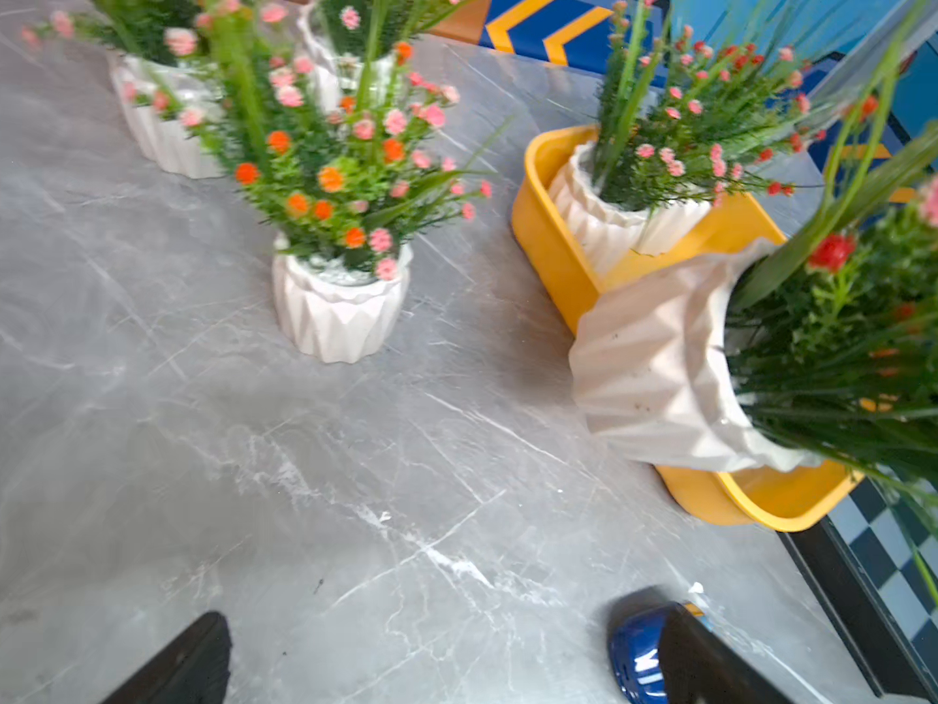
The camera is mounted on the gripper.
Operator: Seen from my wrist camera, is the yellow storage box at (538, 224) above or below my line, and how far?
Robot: up: 33 millimeters
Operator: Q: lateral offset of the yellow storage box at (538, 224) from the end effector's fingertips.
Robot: right: 78 millimeters
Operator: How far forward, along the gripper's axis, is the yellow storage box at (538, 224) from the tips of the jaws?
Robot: around 331 millimeters
